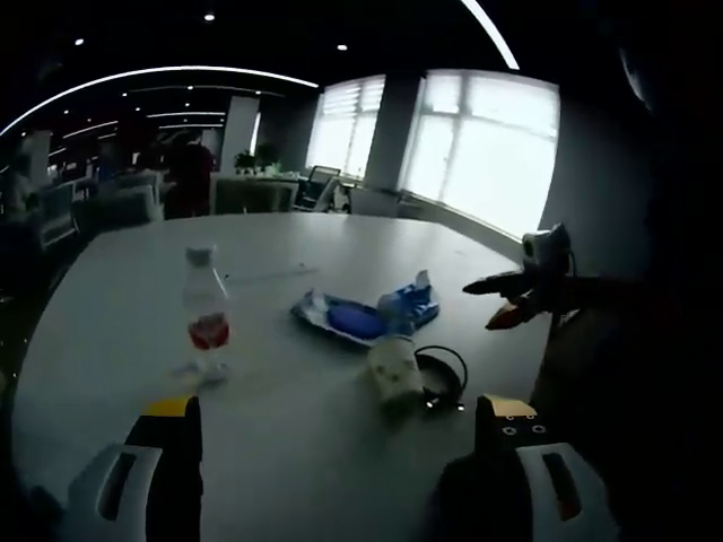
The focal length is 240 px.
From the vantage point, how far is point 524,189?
1.645 m

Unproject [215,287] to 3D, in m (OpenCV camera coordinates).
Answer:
(-0.134, 0.001, 0.213)

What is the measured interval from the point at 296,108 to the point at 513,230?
5066mm

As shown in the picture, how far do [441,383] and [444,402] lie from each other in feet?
0.121

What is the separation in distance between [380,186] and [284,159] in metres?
2.780

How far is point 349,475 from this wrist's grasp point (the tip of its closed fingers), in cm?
16.5

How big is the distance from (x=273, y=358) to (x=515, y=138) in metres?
2.610

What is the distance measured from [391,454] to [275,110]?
6.067 m

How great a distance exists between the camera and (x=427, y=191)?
2636mm

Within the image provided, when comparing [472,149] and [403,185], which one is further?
[403,185]

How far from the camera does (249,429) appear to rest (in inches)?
8.69

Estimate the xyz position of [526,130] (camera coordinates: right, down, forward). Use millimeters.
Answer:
(1678, -1478, 1417)

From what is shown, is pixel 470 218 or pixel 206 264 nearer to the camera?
pixel 206 264

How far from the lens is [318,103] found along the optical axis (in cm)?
372.7

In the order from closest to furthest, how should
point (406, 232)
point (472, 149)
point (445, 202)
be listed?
point (406, 232) → point (472, 149) → point (445, 202)

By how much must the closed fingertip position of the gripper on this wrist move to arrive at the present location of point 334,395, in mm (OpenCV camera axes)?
(-16, 91, 164)

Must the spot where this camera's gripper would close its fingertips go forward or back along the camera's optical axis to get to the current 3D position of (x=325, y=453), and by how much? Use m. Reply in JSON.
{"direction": "forward", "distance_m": 0.092}

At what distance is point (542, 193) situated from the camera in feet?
4.888

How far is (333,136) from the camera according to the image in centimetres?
378.0

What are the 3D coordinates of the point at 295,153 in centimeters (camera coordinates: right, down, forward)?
(-116.5, -287.8, 449.3)

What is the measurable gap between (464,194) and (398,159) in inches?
42.26

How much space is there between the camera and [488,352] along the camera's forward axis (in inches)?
15.84

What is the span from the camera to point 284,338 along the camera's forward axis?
364mm

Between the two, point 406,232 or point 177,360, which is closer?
point 177,360

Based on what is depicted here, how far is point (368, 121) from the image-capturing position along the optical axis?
10.270 ft

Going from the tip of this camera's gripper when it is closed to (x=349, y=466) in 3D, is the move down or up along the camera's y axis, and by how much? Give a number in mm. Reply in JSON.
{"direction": "down", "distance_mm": 144}

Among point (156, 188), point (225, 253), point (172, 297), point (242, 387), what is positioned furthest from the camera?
point (156, 188)
